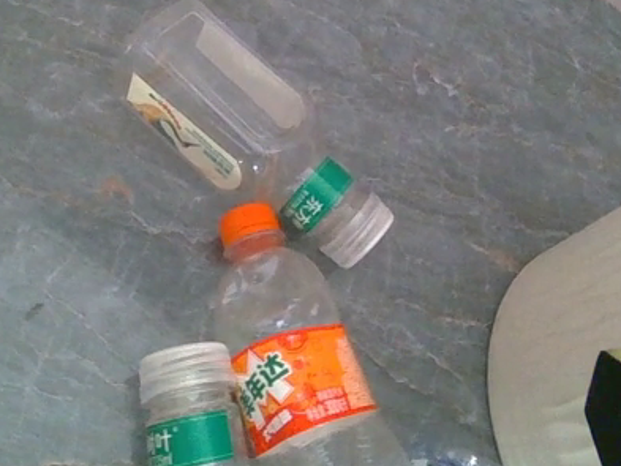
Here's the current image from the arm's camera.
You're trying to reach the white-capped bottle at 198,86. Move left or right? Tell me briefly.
Going by the photo, left.

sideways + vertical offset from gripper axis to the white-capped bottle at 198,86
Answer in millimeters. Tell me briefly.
It's 42mm left and 33mm down in the gripper's frame.

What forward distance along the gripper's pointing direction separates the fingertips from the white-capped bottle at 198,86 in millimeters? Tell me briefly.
Around 227mm forward.

